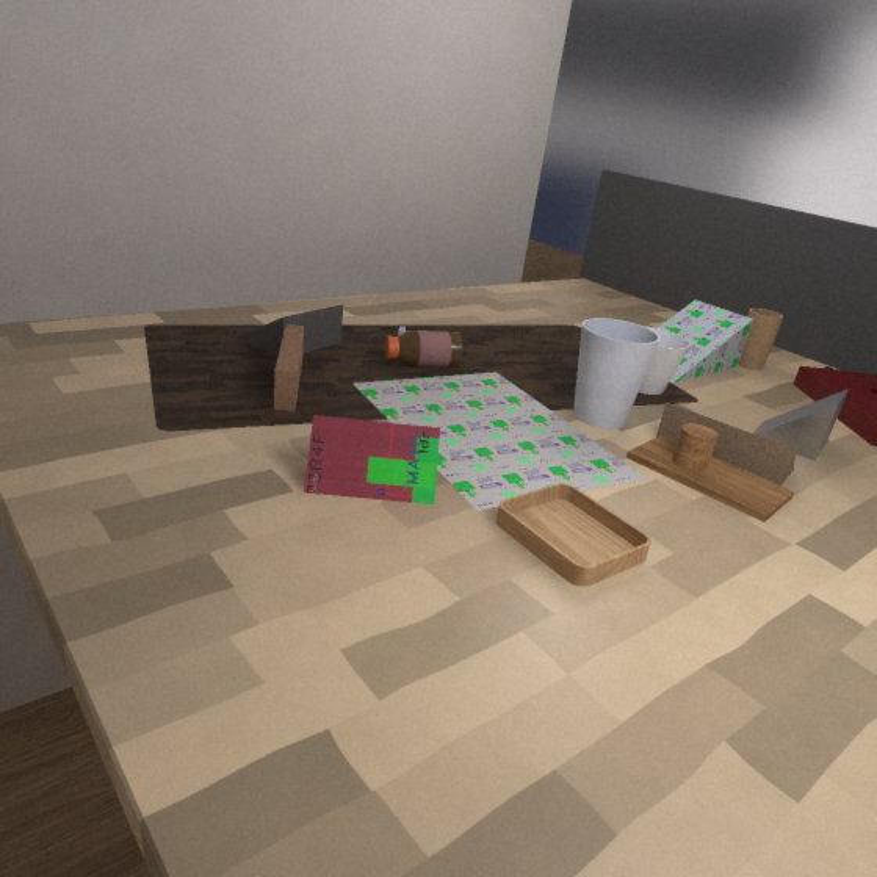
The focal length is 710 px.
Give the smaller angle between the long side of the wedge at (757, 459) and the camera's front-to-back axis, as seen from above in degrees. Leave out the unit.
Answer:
55
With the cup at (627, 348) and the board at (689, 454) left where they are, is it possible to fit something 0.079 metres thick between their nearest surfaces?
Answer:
No
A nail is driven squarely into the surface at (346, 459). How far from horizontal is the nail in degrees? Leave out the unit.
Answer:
41
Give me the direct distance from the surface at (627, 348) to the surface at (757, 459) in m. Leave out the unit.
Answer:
0.186
